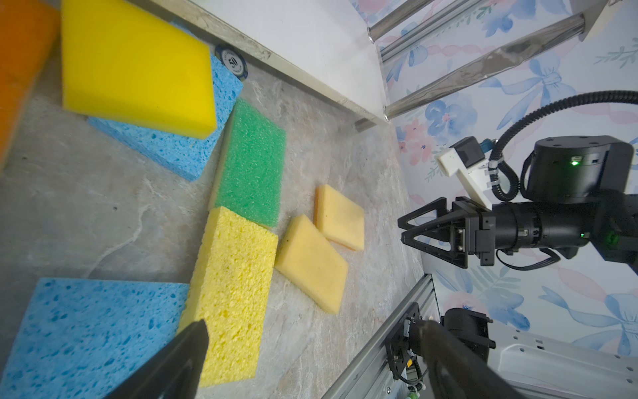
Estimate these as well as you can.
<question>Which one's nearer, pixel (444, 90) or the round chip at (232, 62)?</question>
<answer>the round chip at (232, 62)</answer>
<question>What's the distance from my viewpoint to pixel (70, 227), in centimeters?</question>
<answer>13.9 centimeters</answer>
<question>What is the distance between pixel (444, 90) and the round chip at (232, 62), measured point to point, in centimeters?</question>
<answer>35.5 centimeters</answer>
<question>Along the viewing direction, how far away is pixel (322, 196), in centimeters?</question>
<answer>32.3 centimeters</answer>
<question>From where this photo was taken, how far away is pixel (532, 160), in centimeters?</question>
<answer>27.7 centimeters</answer>
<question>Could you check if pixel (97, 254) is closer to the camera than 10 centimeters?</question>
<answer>no</answer>
